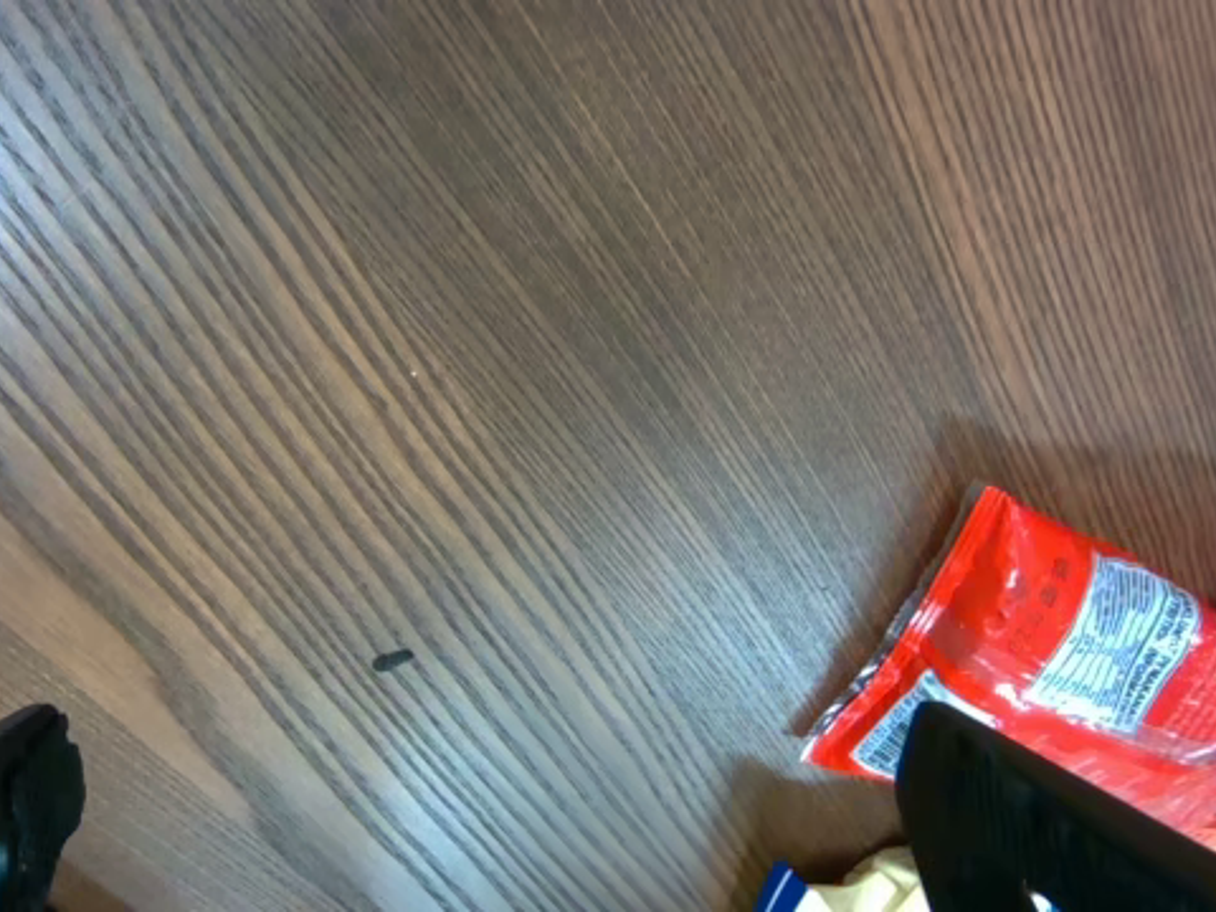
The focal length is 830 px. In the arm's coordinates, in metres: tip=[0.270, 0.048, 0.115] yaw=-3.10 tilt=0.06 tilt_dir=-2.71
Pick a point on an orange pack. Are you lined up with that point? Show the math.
Orange pack: at (1050, 634)
Spot straight below the gripper: (462, 379)
Gap right in the picture ≈ 0.171 m
Gap up in the picture ≈ -0.075 m
Picture right, in the arm's axes = (cos(yaw), sin(yaw)) = (cos(-3.10), sin(-3.10)) = (-0.999, -0.042)
Picture up, in the arm's axes = (-sin(yaw), cos(yaw)) = (0.042, -0.999)
Move = gap right × picture right + gap up × picture up = 0.171 × (-0.999, -0.042) + (-0.075) × (0.042, -0.999) = (-0.174, 0.068) m
Target = tip + move = (0.270, 0.048) + (-0.174, 0.068) = (0.096, 0.116) m
Distance to move = √((-0.174)² + 0.068²) = 0.187 m
Lined up (within 0.02 m)? 0.187 ≥ 0.02, so no
